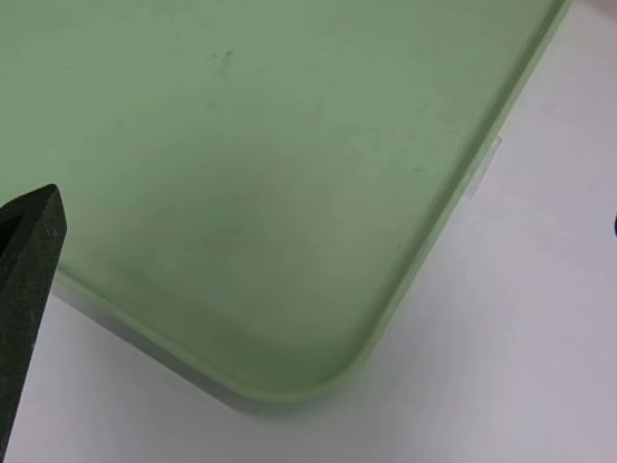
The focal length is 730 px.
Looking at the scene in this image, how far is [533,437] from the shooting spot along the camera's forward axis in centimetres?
24.1

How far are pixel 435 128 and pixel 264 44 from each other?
0.08 meters

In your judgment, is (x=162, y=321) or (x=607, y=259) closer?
(x=162, y=321)

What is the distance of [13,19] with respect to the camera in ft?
0.97

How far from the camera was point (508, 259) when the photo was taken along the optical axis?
266 millimetres

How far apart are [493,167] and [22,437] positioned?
19.4cm

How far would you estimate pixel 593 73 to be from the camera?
0.30 metres

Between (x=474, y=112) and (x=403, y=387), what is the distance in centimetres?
11.4

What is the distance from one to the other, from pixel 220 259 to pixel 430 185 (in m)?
0.08

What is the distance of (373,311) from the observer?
0.832ft

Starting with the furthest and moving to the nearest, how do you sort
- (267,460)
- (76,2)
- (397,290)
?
1. (76,2)
2. (397,290)
3. (267,460)

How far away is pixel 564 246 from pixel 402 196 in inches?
2.42

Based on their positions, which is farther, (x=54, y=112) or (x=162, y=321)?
(x=54, y=112)

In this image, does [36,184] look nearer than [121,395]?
No

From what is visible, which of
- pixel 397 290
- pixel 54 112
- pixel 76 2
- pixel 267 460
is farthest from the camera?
pixel 76 2

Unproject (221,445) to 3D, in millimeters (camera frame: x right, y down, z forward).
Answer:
(-28, 70, 234)

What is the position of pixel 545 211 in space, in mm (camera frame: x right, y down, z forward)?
(88, -7, 274)

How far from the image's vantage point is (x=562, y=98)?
0.29 metres

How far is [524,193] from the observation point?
0.908 feet

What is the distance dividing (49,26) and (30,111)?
0.04 metres

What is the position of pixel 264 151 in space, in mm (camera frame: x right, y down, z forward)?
(-17, -31, 276)

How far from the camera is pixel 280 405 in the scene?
24.0cm

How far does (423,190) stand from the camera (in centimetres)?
27.4
